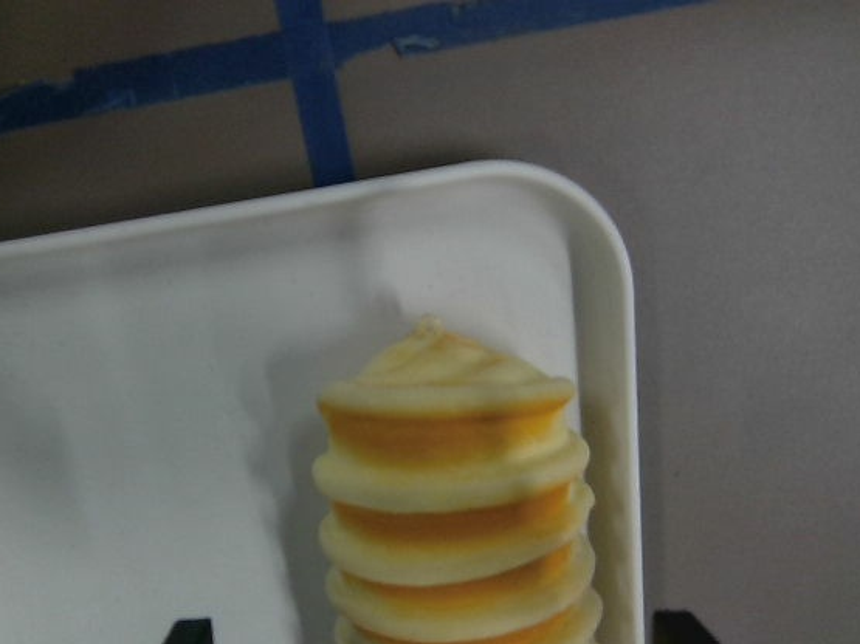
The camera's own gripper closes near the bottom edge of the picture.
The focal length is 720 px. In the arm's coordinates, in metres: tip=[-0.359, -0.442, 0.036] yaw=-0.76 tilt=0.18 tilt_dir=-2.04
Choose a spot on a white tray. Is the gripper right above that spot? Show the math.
White tray: pixel (101, 434)
Where the gripper would land: (428, 630)
Error right in the image ≈ -0.080 m
Error up in the image ≈ 0.035 m
Image right, in the arm's axes = (cos(yaw), sin(yaw)) = (cos(-0.76), sin(-0.76)) = (0.725, -0.689)
Image up, in the arm's axes = (-sin(yaw), cos(yaw)) = (0.689, 0.725)
Move = error right × image right + error up × image up = -0.080 × (0.725, -0.689) + 0.035 × (0.689, 0.725) = (-0.034, 0.080) m
New position = tip + move = (-0.359, -0.442) + (-0.034, 0.080) = (-0.393, -0.362) m
Distance to move = √((-0.034)² + 0.080²) = 0.087 m
Lined up (within 0.02 m)? 0.087 ≥ 0.02, so no
